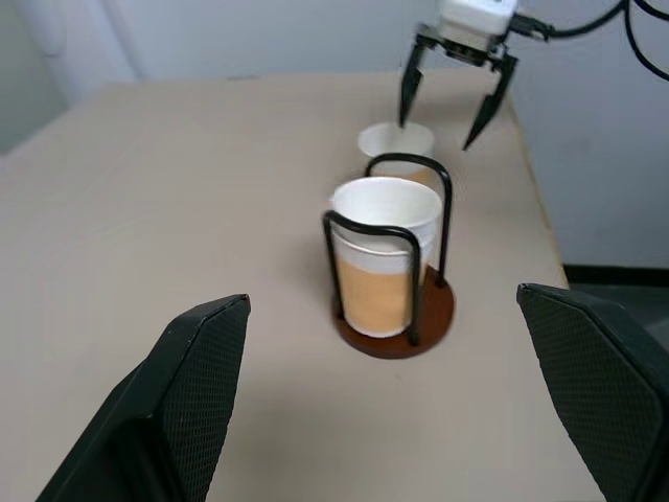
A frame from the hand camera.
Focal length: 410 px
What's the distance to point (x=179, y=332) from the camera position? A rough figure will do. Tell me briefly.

Along the camera's viewing axis, point (x=179, y=332) is 76 mm out.

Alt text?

Paper cups and two robot grippers

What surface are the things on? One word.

Table

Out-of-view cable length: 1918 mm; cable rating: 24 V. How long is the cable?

The out-of-view cable is 1918 mm long.

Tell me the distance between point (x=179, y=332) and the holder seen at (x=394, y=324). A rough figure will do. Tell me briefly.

Straight-line distance, point (x=179, y=332) to the holder seen at (x=394, y=324): 241 mm.

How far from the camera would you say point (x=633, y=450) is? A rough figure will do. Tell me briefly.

The depth at point (x=633, y=450) is 63 mm.

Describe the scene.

Paper cups sit in a holder with black rails and a round reddish-brown base, on a pale tabletop. Another cup stands just behind it, below a white gripper with two black fingers. Two dark, textured gripper fingers frame the view at the bottom left and right.

